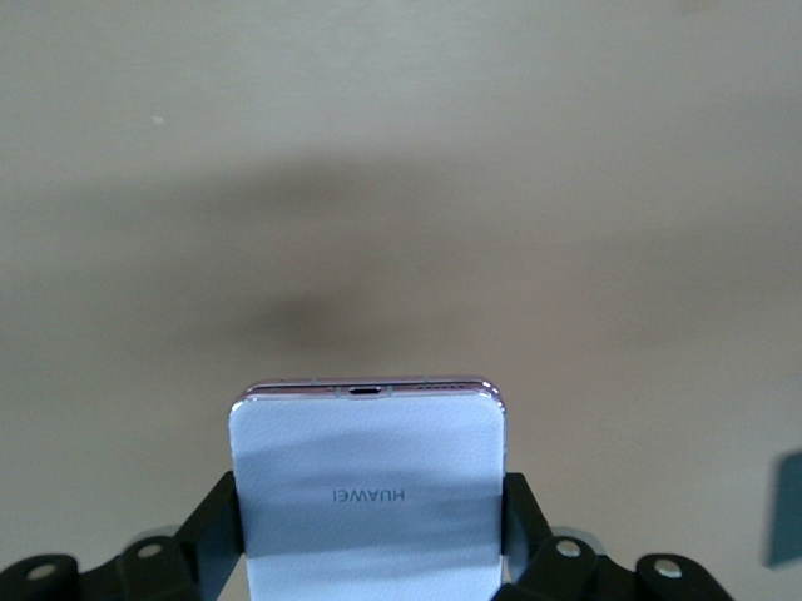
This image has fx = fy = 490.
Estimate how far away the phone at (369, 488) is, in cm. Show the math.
Actual size ≈ 7.2 cm
Endpoints: (237, 488), (501, 488)
Apparent size = 501 - 237 = 264 px
Depth = focal length × actual size / apparent size = 490 × 7.2 / 264 = 13.4 cm
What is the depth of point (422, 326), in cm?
34.3
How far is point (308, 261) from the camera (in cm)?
31.3
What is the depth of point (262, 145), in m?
0.283
